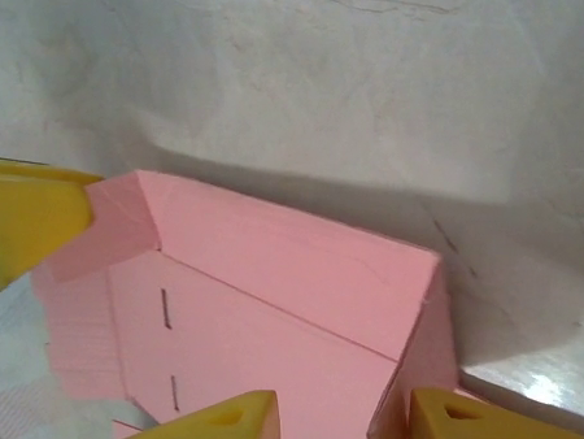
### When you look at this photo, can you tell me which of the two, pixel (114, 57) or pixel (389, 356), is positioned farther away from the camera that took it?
Pixel (114, 57).

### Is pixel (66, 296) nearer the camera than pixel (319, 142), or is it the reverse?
Pixel (319, 142).

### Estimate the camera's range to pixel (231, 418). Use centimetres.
8.1cm.

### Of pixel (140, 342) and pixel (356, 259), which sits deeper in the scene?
Pixel (140, 342).

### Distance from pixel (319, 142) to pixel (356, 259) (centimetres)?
3.5cm.

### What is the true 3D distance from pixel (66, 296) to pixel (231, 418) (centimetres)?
20.6cm.

